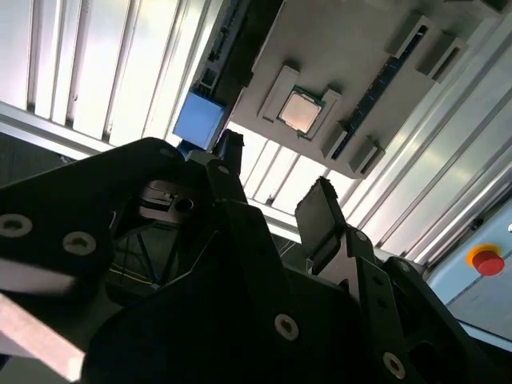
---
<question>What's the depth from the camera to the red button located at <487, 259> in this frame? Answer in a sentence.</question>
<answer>In camera coordinates, the red button located at <487, 259> has a depth of 36.0cm.</answer>
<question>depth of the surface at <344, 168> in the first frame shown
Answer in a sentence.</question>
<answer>The range from the camera to the surface at <344, 168> in the first frame shown is 35.0cm.</answer>
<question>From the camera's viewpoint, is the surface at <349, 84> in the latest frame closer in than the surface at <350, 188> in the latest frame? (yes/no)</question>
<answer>yes</answer>
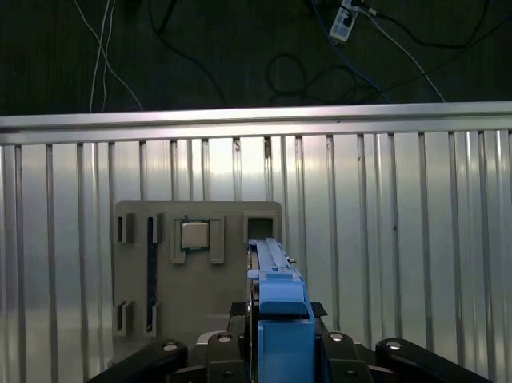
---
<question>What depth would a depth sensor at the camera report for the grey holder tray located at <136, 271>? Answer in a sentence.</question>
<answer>Looking through the camera, the grey holder tray located at <136, 271> is about 39.3cm away.</answer>
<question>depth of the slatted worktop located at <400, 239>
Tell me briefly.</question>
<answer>The depth of the slatted worktop located at <400, 239> is 40.6cm.</answer>
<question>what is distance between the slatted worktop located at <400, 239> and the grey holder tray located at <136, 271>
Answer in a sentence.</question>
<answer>The grey holder tray located at <136, 271> lies at a distance from the slatted worktop located at <400, 239> of about 33.6cm.</answer>
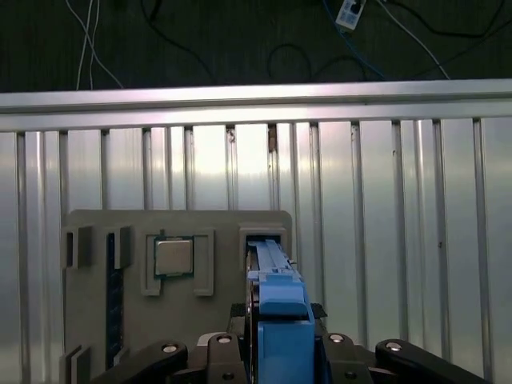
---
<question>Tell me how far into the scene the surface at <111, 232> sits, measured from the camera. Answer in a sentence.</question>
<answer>The z-distance from the camera to the surface at <111, 232> is 26.9cm.</answer>
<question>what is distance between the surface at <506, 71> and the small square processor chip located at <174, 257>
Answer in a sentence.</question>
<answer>The Euclidean distance from the surface at <506, 71> to the small square processor chip located at <174, 257> measures 144.4cm.</answer>
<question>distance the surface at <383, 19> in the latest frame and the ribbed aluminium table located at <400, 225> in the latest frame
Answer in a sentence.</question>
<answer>The distance of the surface at <383, 19> in the latest frame from the ribbed aluminium table located at <400, 225> in the latest frame is about 114.2cm.</answer>
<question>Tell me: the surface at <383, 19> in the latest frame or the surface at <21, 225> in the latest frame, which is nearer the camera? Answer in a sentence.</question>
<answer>Measured from the camera, the closer of the surface at <383, 19> in the latest frame and the surface at <21, 225> in the latest frame is the surface at <21, 225> in the latest frame.</answer>
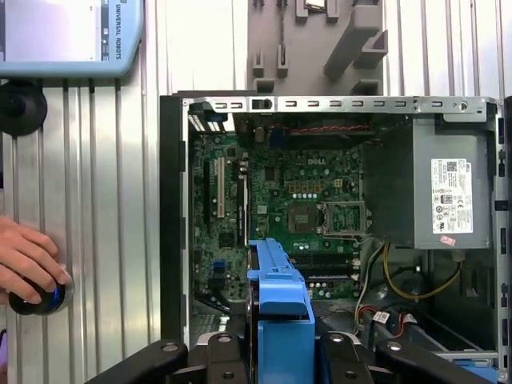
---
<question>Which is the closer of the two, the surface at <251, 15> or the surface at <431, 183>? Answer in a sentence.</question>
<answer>Between the surface at <251, 15> and the surface at <431, 183>, the lens is nearest to the surface at <431, 183>.</answer>
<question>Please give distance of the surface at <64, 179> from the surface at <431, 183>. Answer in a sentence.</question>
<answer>The distance of the surface at <64, 179> from the surface at <431, 183> is about 49.8cm.</answer>
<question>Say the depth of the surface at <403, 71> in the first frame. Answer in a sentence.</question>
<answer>The surface at <403, 71> in the first frame lies at roughly 29.3cm from the camera.</answer>
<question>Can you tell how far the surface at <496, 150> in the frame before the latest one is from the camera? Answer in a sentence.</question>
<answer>The surface at <496, 150> in the frame before the latest one sits 30.7cm from the camera.</answer>
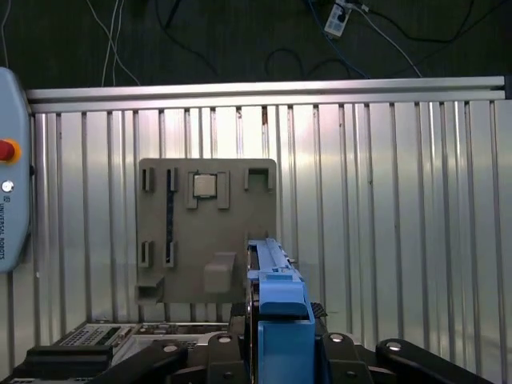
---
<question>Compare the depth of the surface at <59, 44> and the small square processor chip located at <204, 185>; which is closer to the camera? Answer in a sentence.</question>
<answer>In the depth comparison of the surface at <59, 44> and the small square processor chip located at <204, 185>, the closer one is the small square processor chip located at <204, 185>.</answer>
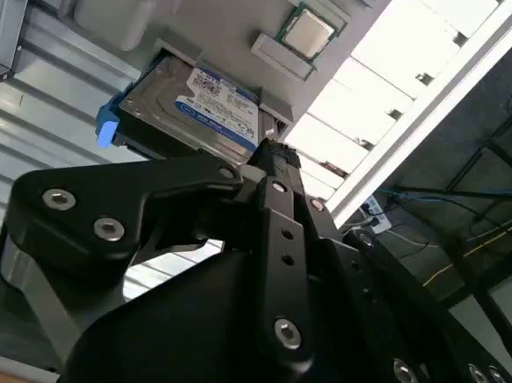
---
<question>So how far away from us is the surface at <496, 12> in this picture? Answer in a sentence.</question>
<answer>From where the picture was taken, the surface at <496, 12> is about 28.3cm away.</answer>
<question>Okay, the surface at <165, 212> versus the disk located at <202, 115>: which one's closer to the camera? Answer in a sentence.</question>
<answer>Of the two, the surface at <165, 212> and the disk located at <202, 115>, the one nearest the camera is the surface at <165, 212>.</answer>
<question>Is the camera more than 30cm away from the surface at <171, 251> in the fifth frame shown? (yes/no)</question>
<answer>yes</answer>
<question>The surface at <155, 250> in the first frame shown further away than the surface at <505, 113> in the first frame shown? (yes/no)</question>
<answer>yes</answer>
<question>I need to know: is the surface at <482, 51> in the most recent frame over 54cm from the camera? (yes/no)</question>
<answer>no</answer>
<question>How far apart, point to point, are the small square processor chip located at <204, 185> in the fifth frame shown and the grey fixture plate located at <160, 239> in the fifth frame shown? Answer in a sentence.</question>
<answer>As the crow flies, the small square processor chip located at <204, 185> in the fifth frame shown to the grey fixture plate located at <160, 239> in the fifth frame shown is 10.6cm.</answer>
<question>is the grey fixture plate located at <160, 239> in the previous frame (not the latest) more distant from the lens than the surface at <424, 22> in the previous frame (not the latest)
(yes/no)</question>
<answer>no</answer>
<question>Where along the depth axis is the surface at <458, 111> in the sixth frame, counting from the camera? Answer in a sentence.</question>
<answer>The estimated depth of the surface at <458, 111> in the sixth frame from the camera is 118.3cm.</answer>
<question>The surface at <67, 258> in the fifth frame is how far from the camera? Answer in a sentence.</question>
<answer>The surface at <67, 258> in the fifth frame lies at roughly 48.4cm from the camera.</answer>
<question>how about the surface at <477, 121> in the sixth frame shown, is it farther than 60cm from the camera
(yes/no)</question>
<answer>yes</answer>
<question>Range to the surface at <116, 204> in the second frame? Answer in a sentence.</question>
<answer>From the look of it, the surface at <116, 204> in the second frame is 39.5cm from the camera.</answer>
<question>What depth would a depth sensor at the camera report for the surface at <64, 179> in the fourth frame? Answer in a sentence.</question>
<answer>The estimated depth of the surface at <64, 179> in the fourth frame from the camera is 48.0cm.</answer>
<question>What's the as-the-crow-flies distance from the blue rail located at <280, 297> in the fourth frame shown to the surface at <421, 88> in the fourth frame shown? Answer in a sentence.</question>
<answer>A straight line from the blue rail located at <280, 297> in the fourth frame shown to the surface at <421, 88> in the fourth frame shown would be 49.2cm long.</answer>
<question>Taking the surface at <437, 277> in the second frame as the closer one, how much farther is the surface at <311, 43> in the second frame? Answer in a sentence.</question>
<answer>The extra depth of the surface at <311, 43> in the second frame over the surface at <437, 277> in the second frame is 85.1cm.</answer>
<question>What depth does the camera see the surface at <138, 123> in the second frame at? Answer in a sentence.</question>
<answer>The surface at <138, 123> in the second frame appears at a camera distance of 40.7cm.</answer>
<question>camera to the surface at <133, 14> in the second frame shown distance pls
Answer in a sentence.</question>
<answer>From where the picture was taken, the surface at <133, 14> in the second frame shown is about 125.2cm away.</answer>
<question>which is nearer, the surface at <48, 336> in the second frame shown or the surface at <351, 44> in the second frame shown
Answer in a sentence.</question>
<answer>Weighing the surface at <48, 336> in the second frame shown against the surface at <351, 44> in the second frame shown for camera distance, the nearer is the surface at <48, 336> in the second frame shown.</answer>
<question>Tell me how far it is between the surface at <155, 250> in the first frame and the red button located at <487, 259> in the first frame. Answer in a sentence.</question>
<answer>The vector from the surface at <155, 250> in the first frame to the red button located at <487, 259> in the first frame has a length of 136.7cm.</answer>
